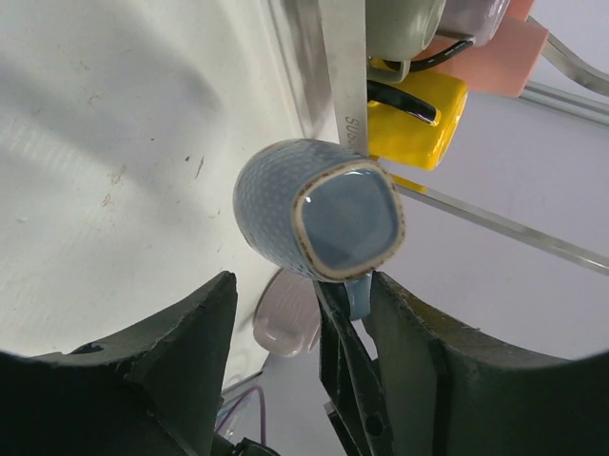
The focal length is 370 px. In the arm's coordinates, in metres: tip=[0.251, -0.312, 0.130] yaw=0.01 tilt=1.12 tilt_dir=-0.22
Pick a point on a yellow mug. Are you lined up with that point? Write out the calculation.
Yellow mug: pixel (402, 140)
Going straight down, the gripper lands at: (274, 262)
Offset right in the picture ≈ 0.182 m
Offset up in the picture ≈ -0.104 m, ignoring height (the point only appears above the landing spot because of the viewpoint)
Picture right, in the arm's axes = (cos(yaw), sin(yaw)) = (cos(0.01), sin(0.01)) = (1.000, 0.010)
Picture up, in the arm's axes = (-sin(yaw), cos(yaw)) = (-0.010, 1.000)
Move = offset right × picture right + offset up × picture up = 0.182 × (1.000, 0.010) + (-0.104) × (-0.010, 1.000) = (0.183, -0.102) m
Target = tip + move = (0.251, -0.312) + (0.183, -0.102) = (0.434, -0.414) m
Length of the move = √(0.183² + (-0.102)²) = 0.210 m
Lined up (within 0.02 m)? 0.210 ≥ 0.02, so no
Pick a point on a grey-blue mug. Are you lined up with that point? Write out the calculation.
Grey-blue mug: pixel (318, 208)
Going straight down, the gripper lands at: (274, 262)
Offset right in the picture ≈ 0.015 m
Offset up in the picture ≈ 0.028 m
Picture right, in the arm's axes = (cos(yaw), sin(yaw)) = (cos(0.01), sin(0.01)) = (1.000, 0.010)
Picture up, in the arm's axes = (-sin(yaw), cos(yaw)) = (-0.010, 1.000)
Move = offset right × picture right + offset up × picture up = 0.015 × (1.000, 0.010) + 0.028 × (-0.010, 1.000) = (0.015, 0.028) m
Target = tip + move = (0.251, -0.312) + (0.015, 0.028) = (0.266, -0.284) m
Length of the move = √(0.015² + 0.028²) = 0.032 m
Lined up (within 0.02 m)? 0.032 ≥ 0.02, so no
